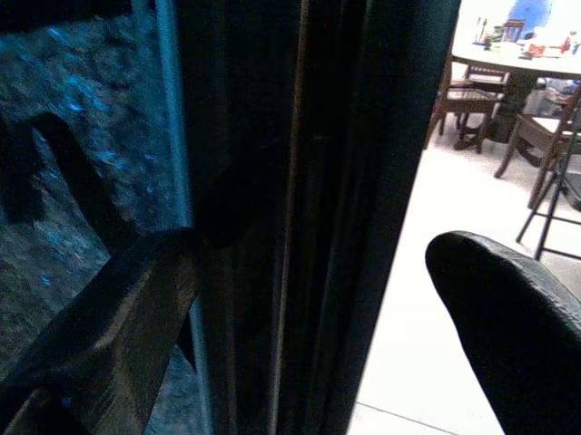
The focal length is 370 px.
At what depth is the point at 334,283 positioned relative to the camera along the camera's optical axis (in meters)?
0.13

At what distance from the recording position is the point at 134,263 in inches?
2.87

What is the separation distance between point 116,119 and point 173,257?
45 millimetres

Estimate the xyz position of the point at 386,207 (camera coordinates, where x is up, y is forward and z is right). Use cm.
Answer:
(0.2, 11.1, 3.0)

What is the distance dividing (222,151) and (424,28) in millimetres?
57

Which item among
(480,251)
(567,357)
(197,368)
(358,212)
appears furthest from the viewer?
(197,368)

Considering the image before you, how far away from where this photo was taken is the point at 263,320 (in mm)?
135

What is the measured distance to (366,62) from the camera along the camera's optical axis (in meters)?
0.09

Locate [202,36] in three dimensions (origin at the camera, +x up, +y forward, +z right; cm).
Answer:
(4.0, 8.0, -1.9)

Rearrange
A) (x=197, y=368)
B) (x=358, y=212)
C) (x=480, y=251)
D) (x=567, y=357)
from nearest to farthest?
(x=567, y=357) → (x=480, y=251) → (x=358, y=212) → (x=197, y=368)

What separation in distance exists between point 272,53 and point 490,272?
0.225 ft

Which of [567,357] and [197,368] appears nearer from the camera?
[567,357]

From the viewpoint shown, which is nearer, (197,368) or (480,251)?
(480,251)

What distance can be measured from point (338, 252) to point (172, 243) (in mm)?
57

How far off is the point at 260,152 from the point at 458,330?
0.221 ft

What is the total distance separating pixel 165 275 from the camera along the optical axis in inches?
3.04

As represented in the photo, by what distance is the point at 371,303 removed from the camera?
0.440 feet

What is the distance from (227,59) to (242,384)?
0.422ft

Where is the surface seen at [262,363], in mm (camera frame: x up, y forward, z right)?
(-60, 148, -10)

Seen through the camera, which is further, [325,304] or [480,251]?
[325,304]

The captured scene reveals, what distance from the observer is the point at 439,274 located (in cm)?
9.8

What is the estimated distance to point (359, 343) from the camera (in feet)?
0.48

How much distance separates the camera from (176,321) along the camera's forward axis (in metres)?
0.09
